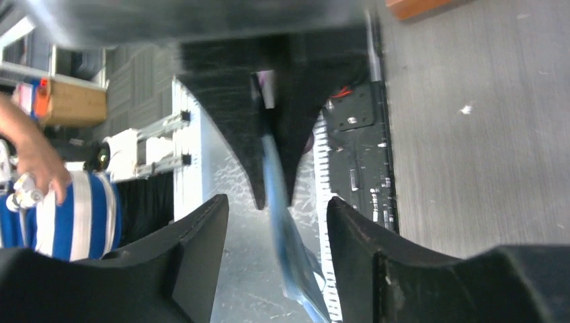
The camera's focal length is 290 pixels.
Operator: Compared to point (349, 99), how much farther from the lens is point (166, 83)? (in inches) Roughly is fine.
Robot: 77 inches
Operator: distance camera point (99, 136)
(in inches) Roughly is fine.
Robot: 132 inches
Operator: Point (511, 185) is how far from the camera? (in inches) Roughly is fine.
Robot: 14 inches
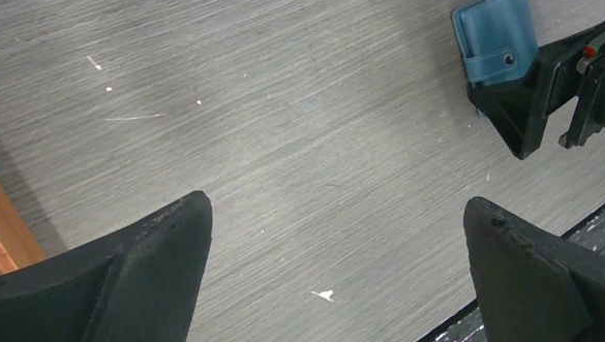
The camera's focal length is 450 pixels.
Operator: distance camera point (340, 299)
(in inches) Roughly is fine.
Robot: 15 inches
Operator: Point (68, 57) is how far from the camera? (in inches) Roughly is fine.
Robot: 11 inches
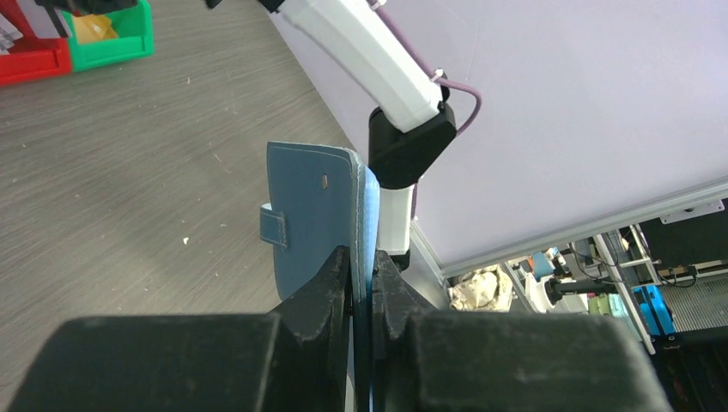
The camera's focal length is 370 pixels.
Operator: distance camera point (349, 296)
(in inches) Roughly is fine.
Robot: 4 inches
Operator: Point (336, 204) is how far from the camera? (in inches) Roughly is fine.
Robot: 5 inches
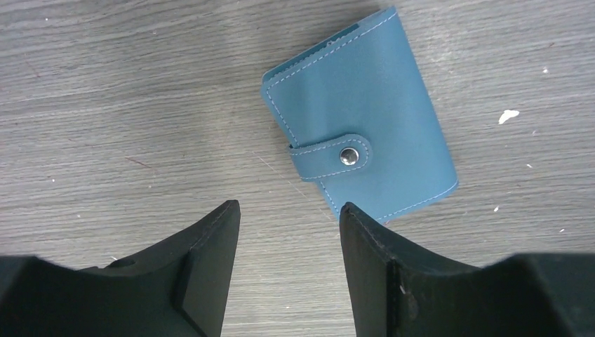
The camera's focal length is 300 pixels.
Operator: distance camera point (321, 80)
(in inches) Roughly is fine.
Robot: 6 inches
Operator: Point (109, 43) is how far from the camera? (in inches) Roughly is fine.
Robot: 6 inches
